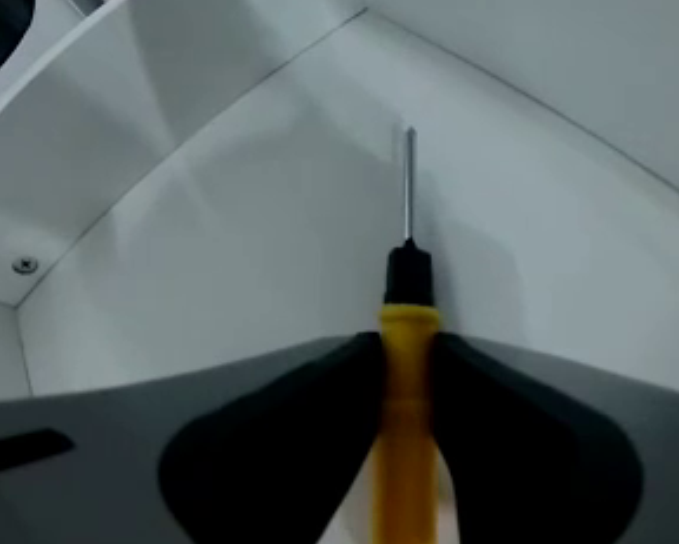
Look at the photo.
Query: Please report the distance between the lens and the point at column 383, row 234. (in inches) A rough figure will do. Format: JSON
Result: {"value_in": 6}
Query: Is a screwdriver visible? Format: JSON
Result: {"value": true}
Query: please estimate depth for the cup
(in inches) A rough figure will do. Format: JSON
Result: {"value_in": null}
